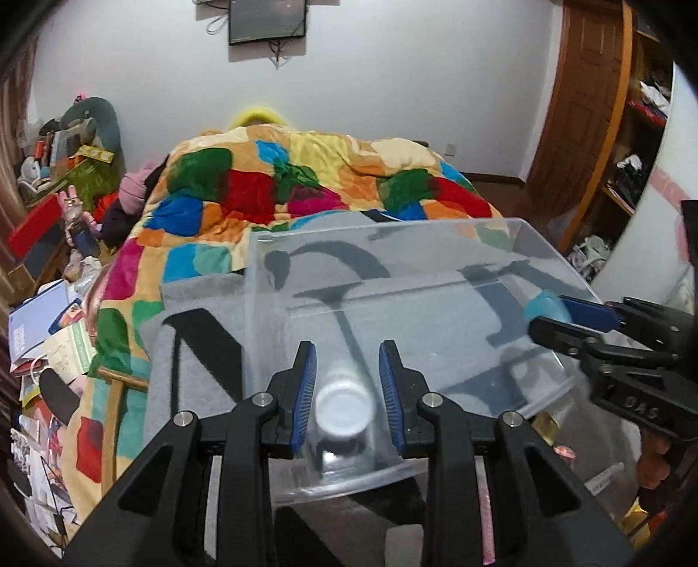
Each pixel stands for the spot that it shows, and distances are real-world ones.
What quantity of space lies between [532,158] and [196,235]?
8.245ft

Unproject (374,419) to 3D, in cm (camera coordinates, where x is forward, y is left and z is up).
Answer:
(16.0, -1.7, -9.1)

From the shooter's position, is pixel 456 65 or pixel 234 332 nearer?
pixel 234 332

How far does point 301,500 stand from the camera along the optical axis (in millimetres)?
76

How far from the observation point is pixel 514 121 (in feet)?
5.124

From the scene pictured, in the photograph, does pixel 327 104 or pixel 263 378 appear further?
pixel 327 104

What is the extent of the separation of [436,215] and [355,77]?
4.069 feet

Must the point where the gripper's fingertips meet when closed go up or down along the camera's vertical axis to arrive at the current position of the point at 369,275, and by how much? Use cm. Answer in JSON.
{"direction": "up", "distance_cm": 4.0}

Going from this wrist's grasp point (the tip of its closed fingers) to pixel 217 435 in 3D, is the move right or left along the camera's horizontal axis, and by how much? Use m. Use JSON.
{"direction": "left", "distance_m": 0.039}

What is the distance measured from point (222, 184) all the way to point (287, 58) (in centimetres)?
112.2

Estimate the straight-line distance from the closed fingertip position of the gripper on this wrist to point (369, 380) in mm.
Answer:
64

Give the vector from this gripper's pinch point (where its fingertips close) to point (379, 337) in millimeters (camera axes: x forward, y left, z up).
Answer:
(78, -24, -9)

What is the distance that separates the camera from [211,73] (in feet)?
3.172

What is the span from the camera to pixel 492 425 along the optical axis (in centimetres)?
6.5

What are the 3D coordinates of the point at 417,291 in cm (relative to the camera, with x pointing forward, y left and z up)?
(24.9, -6.5, -0.8)

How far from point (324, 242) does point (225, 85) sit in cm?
150.1

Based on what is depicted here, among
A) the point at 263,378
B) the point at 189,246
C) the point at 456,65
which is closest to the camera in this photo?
the point at 263,378

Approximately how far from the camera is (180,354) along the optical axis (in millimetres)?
182

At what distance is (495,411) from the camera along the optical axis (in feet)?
0.529

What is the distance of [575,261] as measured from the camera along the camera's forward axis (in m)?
1.091

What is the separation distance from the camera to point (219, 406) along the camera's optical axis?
0.513 ft

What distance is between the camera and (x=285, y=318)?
0.713 ft

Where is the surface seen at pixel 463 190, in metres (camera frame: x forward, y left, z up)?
(0.613, -0.293, 0.234)

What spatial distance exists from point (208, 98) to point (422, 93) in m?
1.286

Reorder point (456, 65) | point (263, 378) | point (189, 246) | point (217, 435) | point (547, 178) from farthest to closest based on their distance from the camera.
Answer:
1. point (547, 178)
2. point (456, 65)
3. point (189, 246)
4. point (263, 378)
5. point (217, 435)

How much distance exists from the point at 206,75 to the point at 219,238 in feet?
4.089

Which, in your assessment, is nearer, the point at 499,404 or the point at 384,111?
the point at 499,404
